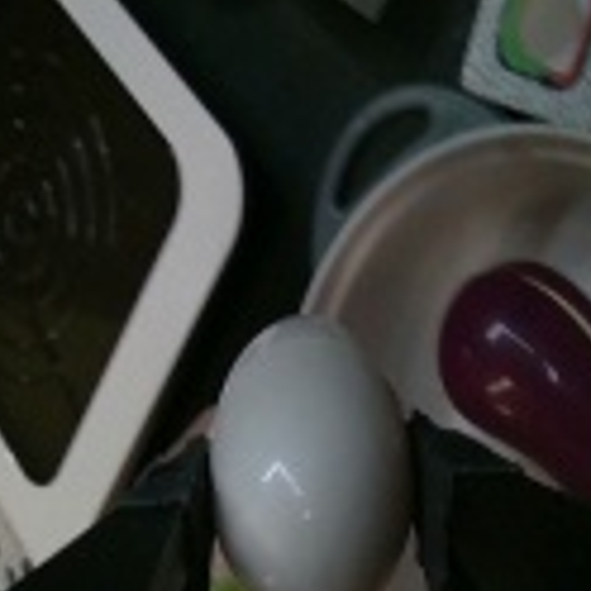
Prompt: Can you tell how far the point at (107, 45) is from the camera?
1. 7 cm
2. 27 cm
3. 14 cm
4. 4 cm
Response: 2. 27 cm

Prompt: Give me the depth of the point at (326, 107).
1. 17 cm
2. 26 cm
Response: 2. 26 cm

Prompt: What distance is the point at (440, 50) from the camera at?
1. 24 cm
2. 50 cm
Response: 1. 24 cm

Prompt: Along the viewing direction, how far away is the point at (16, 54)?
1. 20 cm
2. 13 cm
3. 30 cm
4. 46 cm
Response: 3. 30 cm

